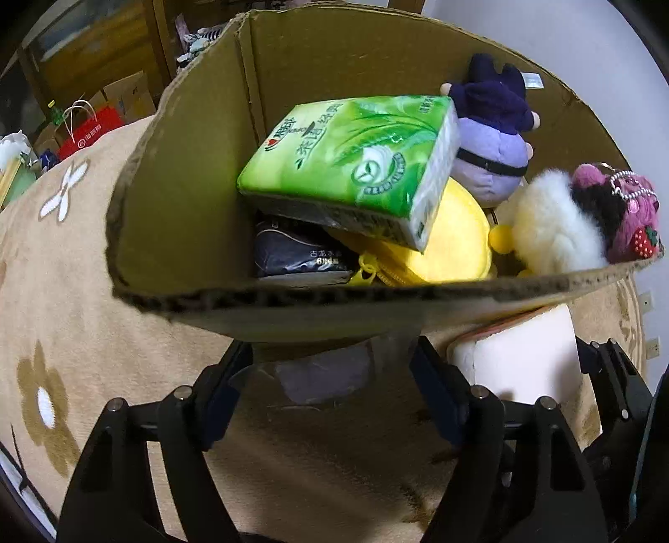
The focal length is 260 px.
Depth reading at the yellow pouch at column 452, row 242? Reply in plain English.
Approximately 10.5 cm.
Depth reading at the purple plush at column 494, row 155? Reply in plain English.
Approximately 11.3 cm.
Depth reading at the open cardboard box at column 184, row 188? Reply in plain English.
Approximately 5.1 cm.
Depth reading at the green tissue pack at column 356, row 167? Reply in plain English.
Approximately 6.7 cm.
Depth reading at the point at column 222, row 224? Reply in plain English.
Approximately 7.9 cm.
